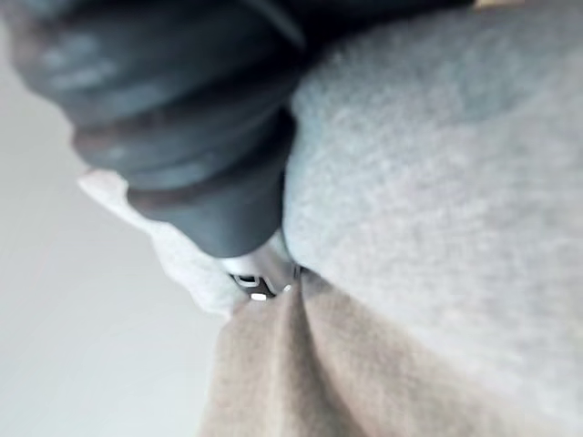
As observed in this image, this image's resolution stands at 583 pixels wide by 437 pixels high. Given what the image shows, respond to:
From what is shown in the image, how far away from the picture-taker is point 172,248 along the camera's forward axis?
103 millimetres

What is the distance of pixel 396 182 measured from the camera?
0.061 metres

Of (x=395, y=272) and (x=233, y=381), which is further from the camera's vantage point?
(x=233, y=381)

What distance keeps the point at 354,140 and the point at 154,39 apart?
44 millimetres

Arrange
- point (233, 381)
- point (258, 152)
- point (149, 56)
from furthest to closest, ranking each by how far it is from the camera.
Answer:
point (233, 381)
point (258, 152)
point (149, 56)

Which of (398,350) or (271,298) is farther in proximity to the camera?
(271,298)

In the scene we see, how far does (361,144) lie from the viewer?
0.208 ft

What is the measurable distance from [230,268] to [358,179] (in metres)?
0.050

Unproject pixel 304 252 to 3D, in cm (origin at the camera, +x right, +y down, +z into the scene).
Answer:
(0.6, 0.7, 8.4)

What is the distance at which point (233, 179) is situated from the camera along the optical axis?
0.066 metres

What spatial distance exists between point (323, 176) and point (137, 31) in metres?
0.048

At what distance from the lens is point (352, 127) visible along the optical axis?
2.51 inches

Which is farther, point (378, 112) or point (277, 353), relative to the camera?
point (277, 353)

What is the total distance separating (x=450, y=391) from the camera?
60 millimetres

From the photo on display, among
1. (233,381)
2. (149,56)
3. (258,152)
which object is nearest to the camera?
(149,56)

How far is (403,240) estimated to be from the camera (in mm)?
63

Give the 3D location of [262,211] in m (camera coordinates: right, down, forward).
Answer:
(-0.006, -0.005, 0.077)

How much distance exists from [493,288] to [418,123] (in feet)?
0.118

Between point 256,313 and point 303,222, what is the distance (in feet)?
0.142

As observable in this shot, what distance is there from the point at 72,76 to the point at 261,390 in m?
0.092

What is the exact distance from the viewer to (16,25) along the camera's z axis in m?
0.045

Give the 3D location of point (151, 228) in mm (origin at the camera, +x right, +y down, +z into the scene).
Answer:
(-49, 0, 100)

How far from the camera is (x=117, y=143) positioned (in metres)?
0.057
